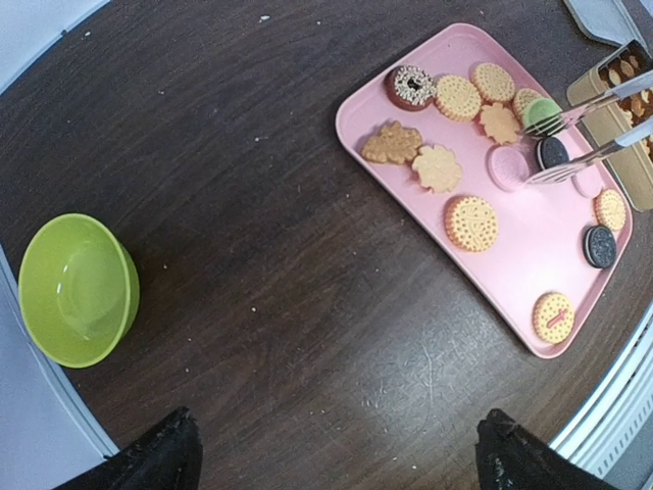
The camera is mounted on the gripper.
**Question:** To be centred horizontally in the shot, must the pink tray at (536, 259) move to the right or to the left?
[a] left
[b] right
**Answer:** a

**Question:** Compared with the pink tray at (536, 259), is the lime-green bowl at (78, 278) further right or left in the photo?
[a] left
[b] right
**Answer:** a

